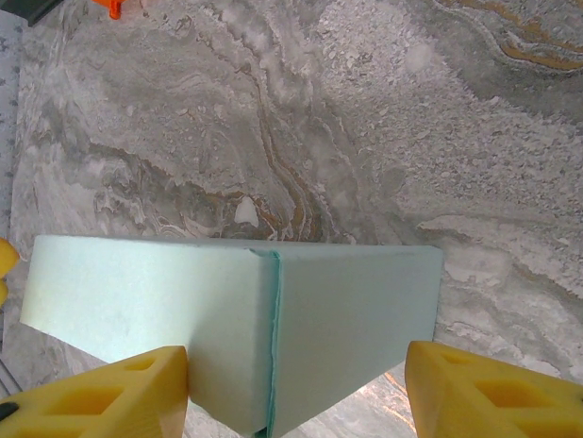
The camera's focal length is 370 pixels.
The spot at pixel <45, 122> is it farther from camera than the box seen at <228, 316>?
Answer: yes
The spot at pixel <512, 332> is it farther from camera than the spot at pixel <353, 424>?
Answer: no
The spot at pixel <551, 179> is it farther from camera than the spot at pixel <248, 277>?
Answer: yes
quick q: the spot at pixel <570, 141> under 0.2 metres from the cam?
Answer: yes
Work out how far the spot at pixel <576, 323> is from the camera's viewpoint. Use metres.
Answer: 0.123 metres
How distant is the box seen at <228, 316> from the spot at pixel <512, 332>, in metres?
Answer: 0.111 metres
